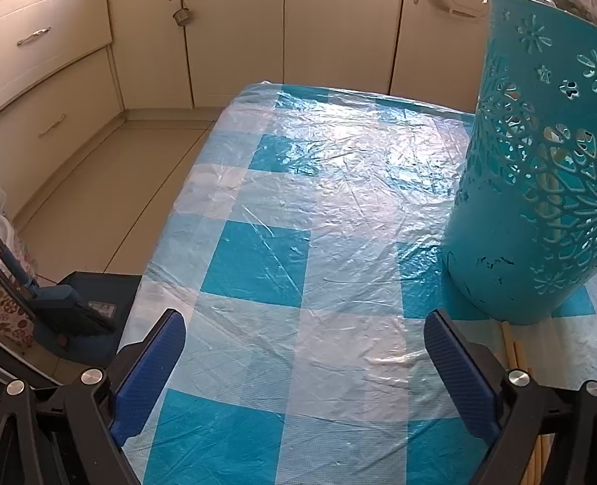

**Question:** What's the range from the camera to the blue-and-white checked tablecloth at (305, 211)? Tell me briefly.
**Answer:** I'd say 20.6 centimetres.

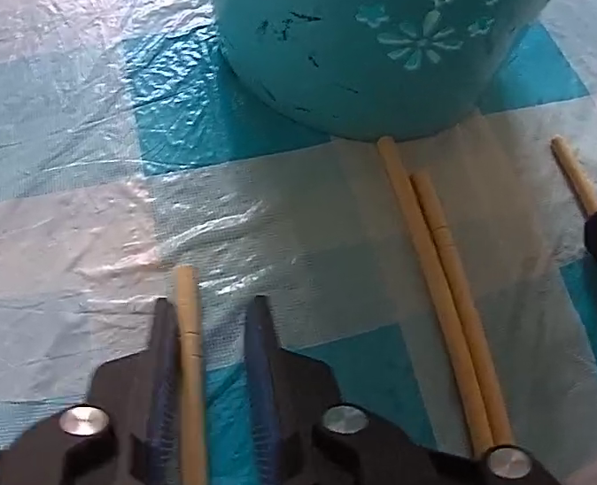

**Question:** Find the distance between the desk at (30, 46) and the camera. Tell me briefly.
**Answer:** The depth is 15.8 centimetres.

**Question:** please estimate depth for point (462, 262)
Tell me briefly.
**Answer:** It's roughly 14.7 centimetres from the lens.

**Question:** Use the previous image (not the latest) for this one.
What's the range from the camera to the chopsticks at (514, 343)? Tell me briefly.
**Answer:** Roughly 13.8 centimetres from the viewpoint.

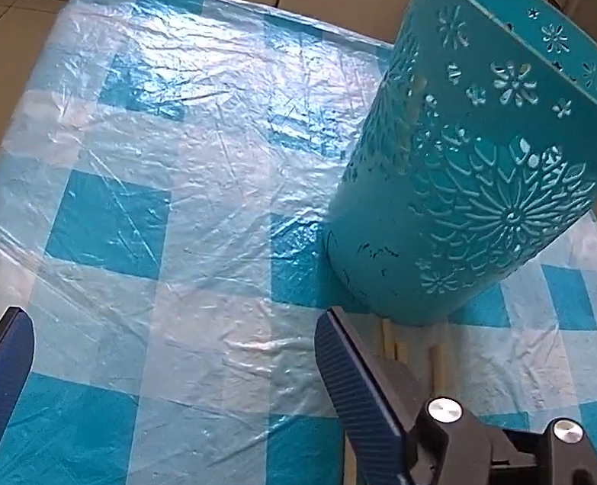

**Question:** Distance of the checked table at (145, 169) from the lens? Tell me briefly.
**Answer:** Depth: 24.2 centimetres.

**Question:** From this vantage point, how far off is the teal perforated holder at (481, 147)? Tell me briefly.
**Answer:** 15.8 centimetres or so.

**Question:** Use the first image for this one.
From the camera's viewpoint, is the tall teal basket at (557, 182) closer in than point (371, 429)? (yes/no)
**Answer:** yes

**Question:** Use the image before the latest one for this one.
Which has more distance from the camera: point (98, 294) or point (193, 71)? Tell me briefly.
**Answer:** Point (193, 71), by depth.

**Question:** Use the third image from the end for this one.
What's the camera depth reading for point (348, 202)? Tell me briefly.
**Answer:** 21.5 centimetres or so.

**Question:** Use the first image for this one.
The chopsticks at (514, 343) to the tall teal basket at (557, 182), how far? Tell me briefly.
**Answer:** I'd say 9.8 centimetres.

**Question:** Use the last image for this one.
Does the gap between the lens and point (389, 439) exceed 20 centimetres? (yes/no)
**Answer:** no

